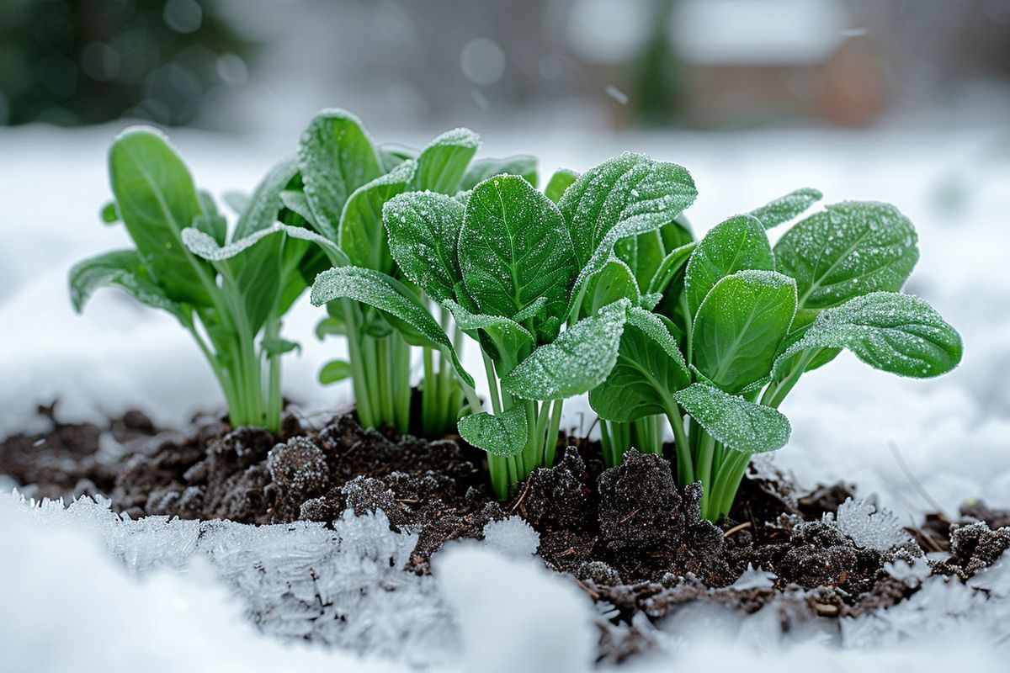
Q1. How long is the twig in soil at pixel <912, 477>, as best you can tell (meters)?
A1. 0.043 meters

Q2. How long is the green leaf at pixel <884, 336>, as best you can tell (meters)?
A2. 0.061 meters

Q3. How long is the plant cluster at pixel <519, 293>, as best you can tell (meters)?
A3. 0.346 meters

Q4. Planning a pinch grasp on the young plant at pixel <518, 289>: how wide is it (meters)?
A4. 0.122 meters

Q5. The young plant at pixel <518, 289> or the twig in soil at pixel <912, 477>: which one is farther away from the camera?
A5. The twig in soil

